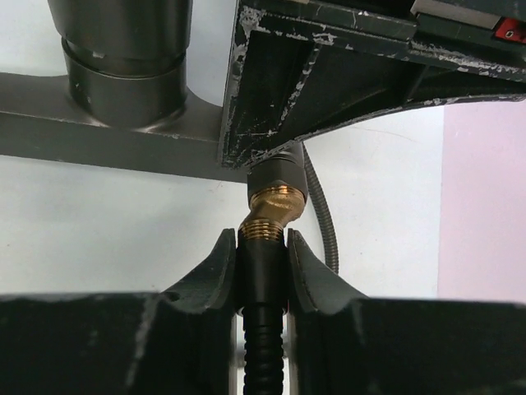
**Question:** Which is closer to your fingertips, the brass joint or the ribbed hose at (316,193)?
**Answer:** brass joint

